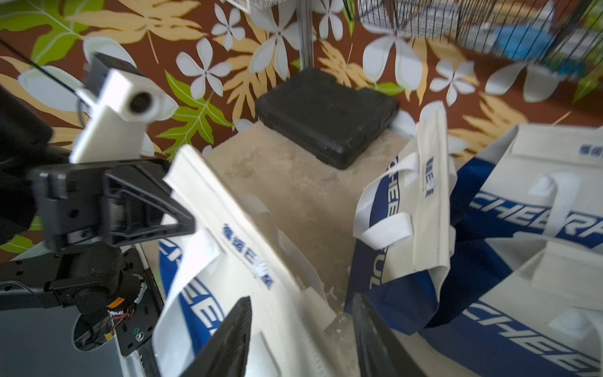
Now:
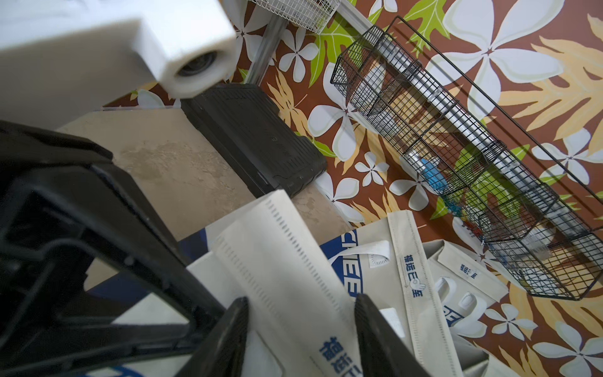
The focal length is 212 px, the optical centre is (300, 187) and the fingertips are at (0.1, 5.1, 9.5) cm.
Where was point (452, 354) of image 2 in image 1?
[442, 237]
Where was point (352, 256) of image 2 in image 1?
[393, 182]
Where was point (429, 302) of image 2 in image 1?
[436, 196]
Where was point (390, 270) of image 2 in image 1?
[417, 180]
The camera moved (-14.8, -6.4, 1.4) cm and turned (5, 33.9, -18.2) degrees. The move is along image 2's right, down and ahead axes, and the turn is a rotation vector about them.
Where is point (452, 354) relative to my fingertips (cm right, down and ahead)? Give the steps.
Same point in image 1: (442, 237)
Lens distortion: small
Corrected for the turn = (442, 237) rotated by (-5, -33.9, 18.2) degrees = (282, 266)
Shift in x = 282 - 452 = -170 px
Pixels from centre = 282 - 300 = -18 px
Depth = (focal length × move right - pixels from centre × move ahead) / shift = (212 × (-14.8) - (-18) × 1.4) / (-170) = (-3137.6 - (-25.2)) / (-170) = -3112.4 / (-170) = 18.3 cm
Right of the camera ≈ 13.2 cm
Down from the camera ≈ 13.5 cm
Offset = (right, down, depth) - fingertips = (13.2, 13.5, 18.3) - (0.1, 5.1, 9.5) = (13.1, 8.4, 8.8) cm
Is that point where the fingertips would close? no
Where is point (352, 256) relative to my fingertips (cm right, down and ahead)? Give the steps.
Same point in image 1: (393, 182)
Lens distortion: small
Corrected for the turn = (393, 182) rotated by (-5, -33.9, 18.2) degrees = (258, 208)
Shift in x = 258 - 352 = -94 px
Pixels from centre = 258 - 300 = -42 px
Depth = (focal length × move right - pixels from centre × move ahead) / shift = (212 × (-14.8) - (-42) × 1.4) / (-94) = (-3137.6 - (-58.8)) / (-94) = -3078.8 / (-94) = 32.8 cm
Right of the camera ≈ 8.1 cm
Down from the camera ≈ 9.9 cm
Offset = (right, down, depth) - fingertips = (8.1, 9.9, 32.8) - (0.1, 5.1, 9.5) = (8.0, 4.8, 23.3) cm
Is that point where the fingertips would close? no
